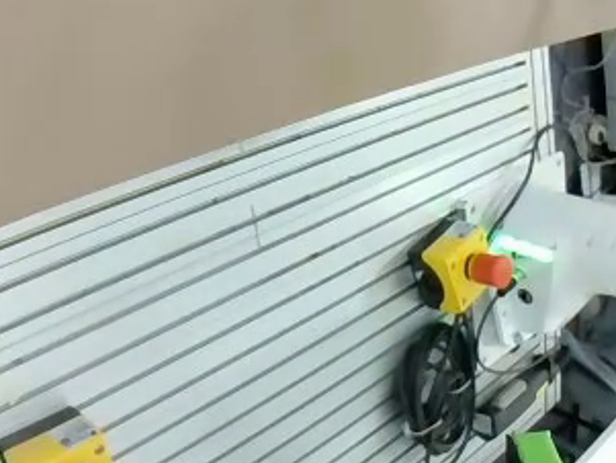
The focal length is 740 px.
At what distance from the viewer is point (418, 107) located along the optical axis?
2.651 feet

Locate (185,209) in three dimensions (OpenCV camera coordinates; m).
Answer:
(-0.104, -0.019, 0.629)

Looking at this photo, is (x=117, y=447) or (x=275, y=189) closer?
(x=117, y=447)

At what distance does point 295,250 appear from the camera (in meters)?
0.72

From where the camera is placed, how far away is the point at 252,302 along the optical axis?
27.38 inches

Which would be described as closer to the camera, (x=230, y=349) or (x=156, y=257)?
(x=156, y=257)

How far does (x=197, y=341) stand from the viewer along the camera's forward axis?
2.166 ft

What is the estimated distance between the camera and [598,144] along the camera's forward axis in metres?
2.71

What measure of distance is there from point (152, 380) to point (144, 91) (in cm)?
29.9

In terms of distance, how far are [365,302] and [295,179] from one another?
0.17 meters

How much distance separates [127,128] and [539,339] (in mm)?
807

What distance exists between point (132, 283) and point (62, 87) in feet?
0.81

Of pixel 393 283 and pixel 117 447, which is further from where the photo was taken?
pixel 393 283

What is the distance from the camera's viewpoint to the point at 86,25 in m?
0.39

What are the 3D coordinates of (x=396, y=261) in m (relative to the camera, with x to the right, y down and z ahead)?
(0.098, 0.033, 0.827)

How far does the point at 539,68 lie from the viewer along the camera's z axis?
966 millimetres

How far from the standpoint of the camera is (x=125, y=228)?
59.2cm

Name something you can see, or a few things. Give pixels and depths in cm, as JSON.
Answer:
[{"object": "slatted panel", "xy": [211, 314], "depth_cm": 66.5}]
